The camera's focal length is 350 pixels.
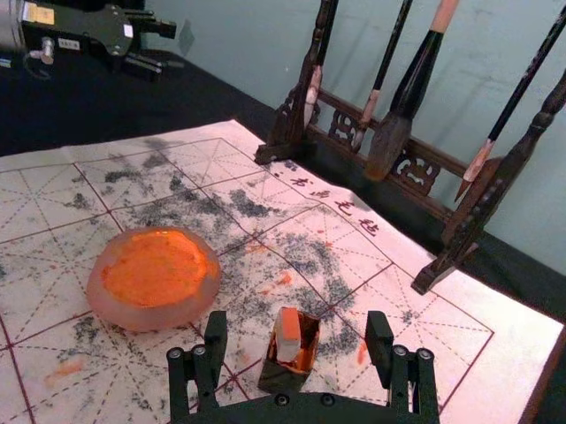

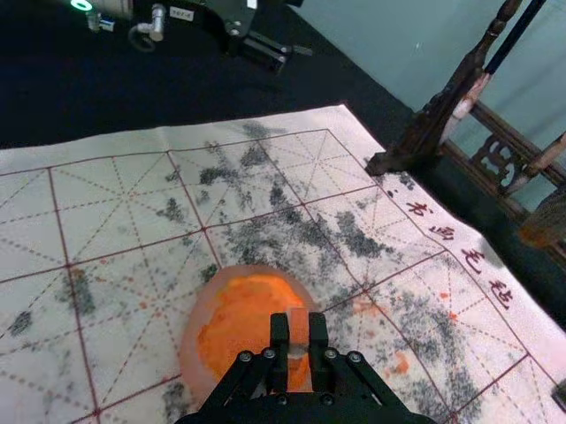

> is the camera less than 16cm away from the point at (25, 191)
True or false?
False.
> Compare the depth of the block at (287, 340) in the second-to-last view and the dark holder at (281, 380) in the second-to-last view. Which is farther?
The dark holder.
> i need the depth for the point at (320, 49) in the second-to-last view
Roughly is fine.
38cm.
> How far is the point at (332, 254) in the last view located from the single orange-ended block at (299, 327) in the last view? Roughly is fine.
15cm.
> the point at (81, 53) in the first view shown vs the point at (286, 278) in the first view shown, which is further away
The point at (81, 53) in the first view shown.
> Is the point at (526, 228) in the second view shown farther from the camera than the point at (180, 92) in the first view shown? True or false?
False.
